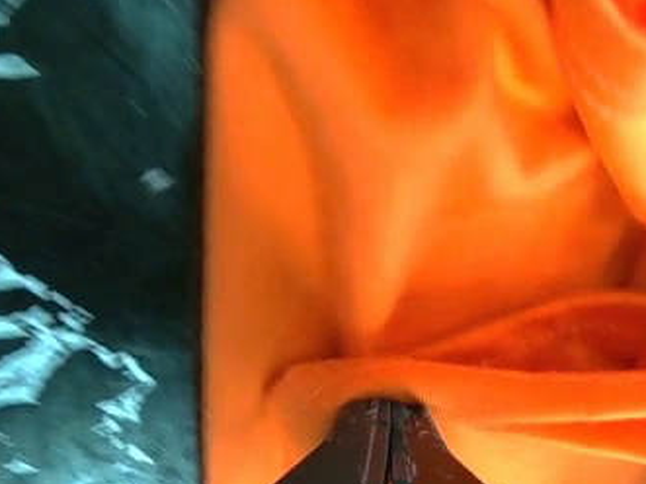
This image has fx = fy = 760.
For this image, is the camera closer to pixel x=609, y=350 or not, when compared with pixel x=200, y=254? Return JSON. Answer: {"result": false}
pixel x=346, y=336 further from lens than pixel x=26, y=209
Return JSON. Answer: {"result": true}
how far away is pixel x=490, y=123 from the camera in this shot
Report lengths in cm. Return JSON. Answer: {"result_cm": 12.8}
So how far away from us is pixel x=283, y=40 in this picture? Report lengths in cm. Return JSON. Answer: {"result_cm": 11.3}
